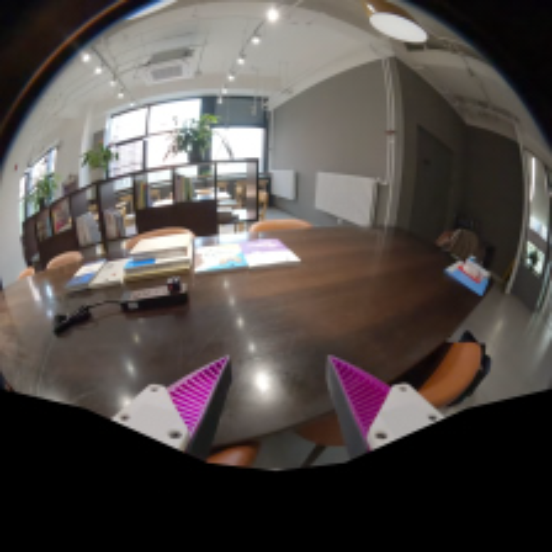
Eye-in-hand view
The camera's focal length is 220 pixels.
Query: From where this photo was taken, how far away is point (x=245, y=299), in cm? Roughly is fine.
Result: ~60 centimeters.
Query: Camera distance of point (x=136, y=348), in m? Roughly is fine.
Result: ~0.39 meters.
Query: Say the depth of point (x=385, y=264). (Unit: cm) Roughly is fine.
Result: ~84 centimeters.
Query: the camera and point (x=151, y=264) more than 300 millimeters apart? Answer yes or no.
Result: Yes.
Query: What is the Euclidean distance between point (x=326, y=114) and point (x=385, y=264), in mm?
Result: ~3673 millimeters.
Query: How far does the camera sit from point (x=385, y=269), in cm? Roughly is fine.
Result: ~80 centimeters.
